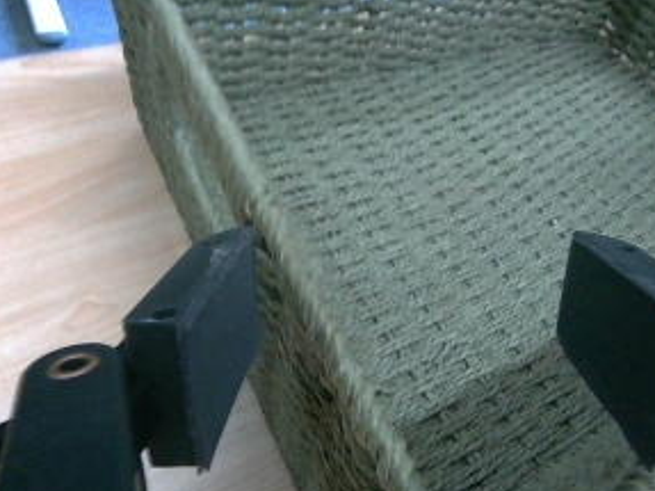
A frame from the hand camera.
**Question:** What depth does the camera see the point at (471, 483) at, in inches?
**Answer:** The depth is 7.3 inches.

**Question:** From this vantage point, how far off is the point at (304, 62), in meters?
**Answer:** It's roughly 0.301 meters from the lens.

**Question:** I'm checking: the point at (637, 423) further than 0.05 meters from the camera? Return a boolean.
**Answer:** true

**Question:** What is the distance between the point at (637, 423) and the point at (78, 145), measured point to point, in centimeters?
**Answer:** Best guess: 28.1 centimeters.

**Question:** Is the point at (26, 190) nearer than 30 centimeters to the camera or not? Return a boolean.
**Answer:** true

